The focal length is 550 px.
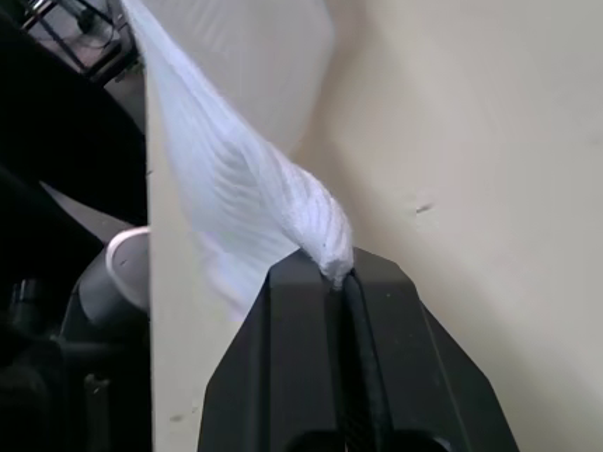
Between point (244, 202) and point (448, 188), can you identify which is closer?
point (244, 202)

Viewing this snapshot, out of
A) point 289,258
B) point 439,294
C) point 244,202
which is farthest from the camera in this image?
point 439,294

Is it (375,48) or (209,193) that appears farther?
(375,48)

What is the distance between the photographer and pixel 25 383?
28.1 centimetres

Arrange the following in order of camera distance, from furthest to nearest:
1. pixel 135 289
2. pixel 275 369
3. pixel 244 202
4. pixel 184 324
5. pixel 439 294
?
pixel 135 289, pixel 184 324, pixel 439 294, pixel 244 202, pixel 275 369

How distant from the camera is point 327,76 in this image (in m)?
0.20

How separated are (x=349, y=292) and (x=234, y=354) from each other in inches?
0.73

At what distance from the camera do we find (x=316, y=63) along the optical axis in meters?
0.19

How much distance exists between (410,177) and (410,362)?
0.330 feet

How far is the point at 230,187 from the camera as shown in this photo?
111 millimetres

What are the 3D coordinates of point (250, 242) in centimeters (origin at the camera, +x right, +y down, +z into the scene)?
(-1.1, 0.4, 12.1)

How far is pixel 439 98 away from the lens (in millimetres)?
165

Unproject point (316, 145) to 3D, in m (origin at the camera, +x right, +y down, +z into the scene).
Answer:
(0.005, -0.027, 0.185)

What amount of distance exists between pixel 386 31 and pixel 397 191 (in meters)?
0.07

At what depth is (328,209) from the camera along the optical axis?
90 millimetres

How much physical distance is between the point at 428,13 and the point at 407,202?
0.07 metres

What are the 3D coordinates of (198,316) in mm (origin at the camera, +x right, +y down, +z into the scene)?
(-34, 30, 183)

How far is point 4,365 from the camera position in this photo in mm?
283

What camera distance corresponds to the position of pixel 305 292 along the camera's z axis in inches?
2.91

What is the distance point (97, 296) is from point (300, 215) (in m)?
0.33

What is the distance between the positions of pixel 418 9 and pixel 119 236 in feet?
0.94

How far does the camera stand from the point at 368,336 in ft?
0.23
